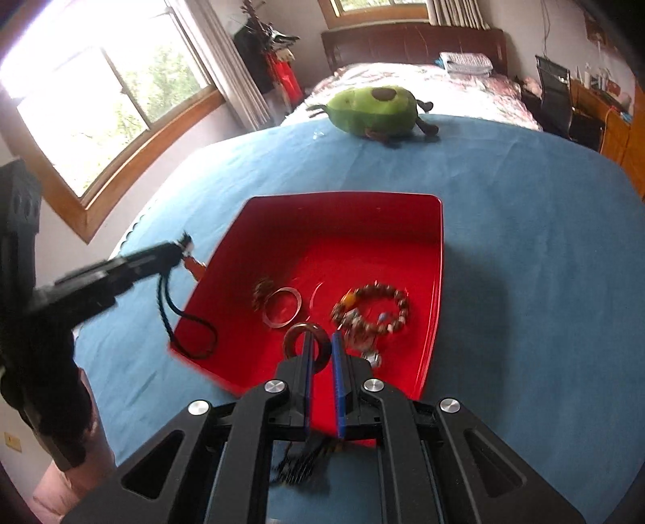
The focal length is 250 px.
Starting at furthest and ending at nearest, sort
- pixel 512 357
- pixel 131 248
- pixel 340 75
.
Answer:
pixel 340 75
pixel 131 248
pixel 512 357

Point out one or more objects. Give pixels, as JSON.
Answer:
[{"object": "metal bangle", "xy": [282, 306]}, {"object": "red box", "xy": [440, 241]}, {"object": "beaded bracelet", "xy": [375, 306]}, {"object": "brown ring", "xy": [293, 335]}, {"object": "window", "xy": [81, 100]}, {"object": "dark bead strand", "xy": [302, 464]}]

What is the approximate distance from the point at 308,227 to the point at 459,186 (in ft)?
0.748

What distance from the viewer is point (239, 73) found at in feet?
4.550

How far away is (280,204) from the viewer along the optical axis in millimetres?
310

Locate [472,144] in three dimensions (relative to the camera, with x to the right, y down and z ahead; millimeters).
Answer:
(277, -242, 348)

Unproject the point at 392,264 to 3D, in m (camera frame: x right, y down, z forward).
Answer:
(0.079, -0.013, 0.273)

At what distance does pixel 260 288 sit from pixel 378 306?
0.470ft

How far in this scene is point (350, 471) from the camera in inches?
6.71

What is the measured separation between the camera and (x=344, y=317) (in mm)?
233

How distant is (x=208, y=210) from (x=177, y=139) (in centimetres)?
135.3

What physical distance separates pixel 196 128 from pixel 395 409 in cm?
195.3

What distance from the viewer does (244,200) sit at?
44.1cm

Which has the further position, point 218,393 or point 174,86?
point 174,86

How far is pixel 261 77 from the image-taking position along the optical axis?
1646mm

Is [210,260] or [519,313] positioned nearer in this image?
[519,313]

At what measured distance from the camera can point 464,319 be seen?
0.214m

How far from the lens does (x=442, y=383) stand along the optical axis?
0.626ft
